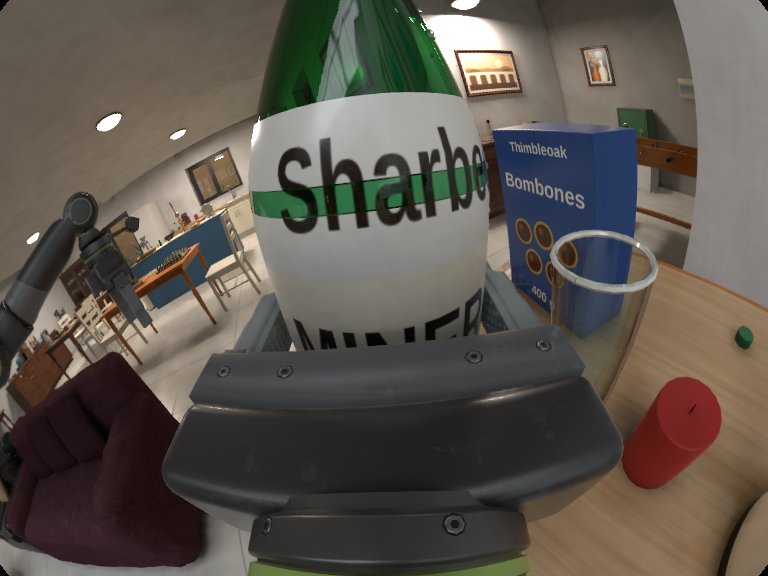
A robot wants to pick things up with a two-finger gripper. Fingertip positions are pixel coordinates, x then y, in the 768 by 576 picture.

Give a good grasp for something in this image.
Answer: [[730, 330], [754, 350]]

